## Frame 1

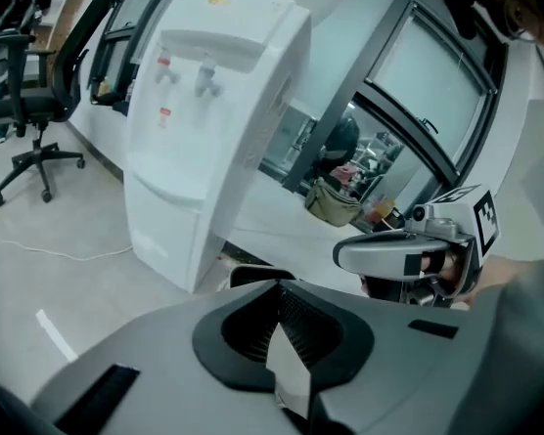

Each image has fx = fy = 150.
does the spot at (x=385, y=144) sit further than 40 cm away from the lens yes
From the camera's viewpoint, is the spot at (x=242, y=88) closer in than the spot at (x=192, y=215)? yes
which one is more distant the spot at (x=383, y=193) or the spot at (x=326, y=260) The spot at (x=383, y=193), by depth.
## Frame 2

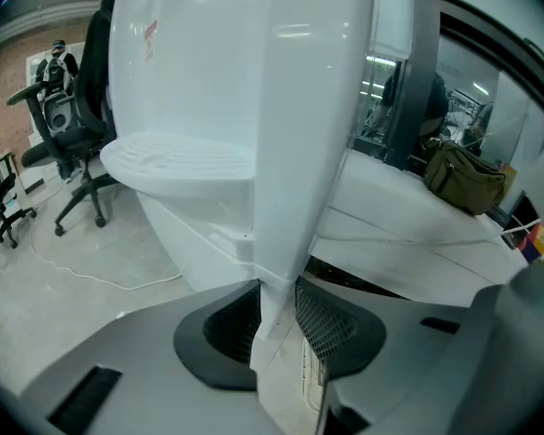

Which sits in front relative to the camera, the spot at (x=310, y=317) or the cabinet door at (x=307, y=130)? That would be the cabinet door at (x=307, y=130).
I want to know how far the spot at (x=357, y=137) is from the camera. 45.1 cm, roughly.
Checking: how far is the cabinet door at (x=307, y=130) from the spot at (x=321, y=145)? approx 0.7 cm
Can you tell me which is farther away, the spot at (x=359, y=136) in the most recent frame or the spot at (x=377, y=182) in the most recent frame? The spot at (x=359, y=136) in the most recent frame lies farther out.
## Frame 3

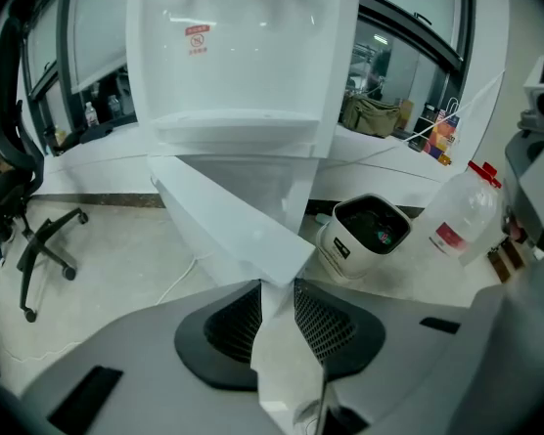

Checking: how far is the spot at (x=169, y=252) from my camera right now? Around 50.5 cm.
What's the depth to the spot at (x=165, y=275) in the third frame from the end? The camera is 48.9 cm from the spot at (x=165, y=275) in the third frame from the end.
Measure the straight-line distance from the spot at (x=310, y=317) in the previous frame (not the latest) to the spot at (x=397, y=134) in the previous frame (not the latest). Roughly 54.9 cm.
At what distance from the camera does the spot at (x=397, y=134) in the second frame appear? The camera is 33.3 cm from the spot at (x=397, y=134) in the second frame.
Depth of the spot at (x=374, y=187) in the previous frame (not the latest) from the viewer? Approximately 27.6 cm.
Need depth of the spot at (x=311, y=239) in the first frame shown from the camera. Estimated at 62.4 cm.
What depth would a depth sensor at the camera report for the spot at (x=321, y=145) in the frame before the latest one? Roughly 4.5 cm.
